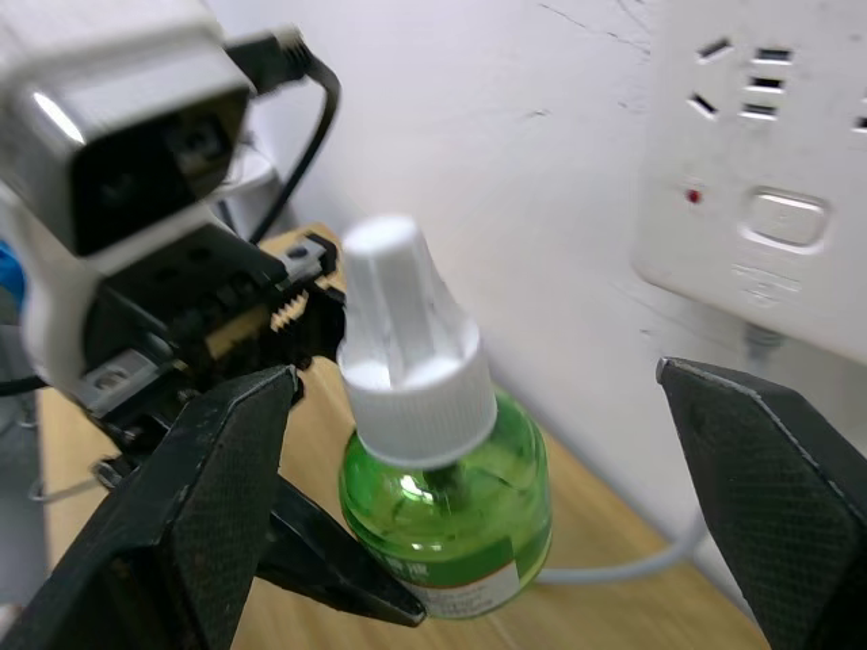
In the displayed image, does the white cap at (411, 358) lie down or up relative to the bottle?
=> up
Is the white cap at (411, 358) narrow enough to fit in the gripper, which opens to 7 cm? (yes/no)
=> yes
